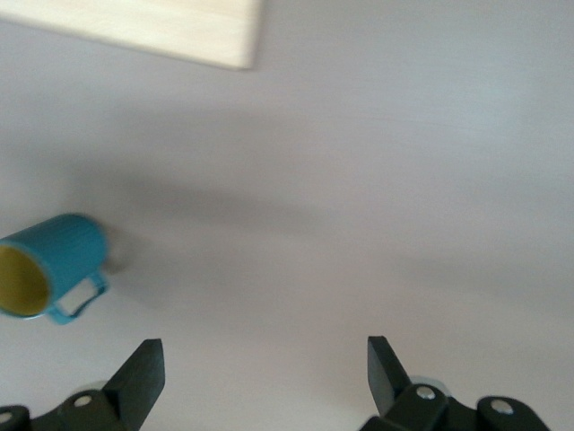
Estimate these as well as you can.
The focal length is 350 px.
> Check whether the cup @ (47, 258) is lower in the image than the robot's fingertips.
Nope.
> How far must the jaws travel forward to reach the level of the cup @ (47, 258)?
About 167 mm.
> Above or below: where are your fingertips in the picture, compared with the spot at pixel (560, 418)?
Above.
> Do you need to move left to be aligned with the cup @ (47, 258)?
yep
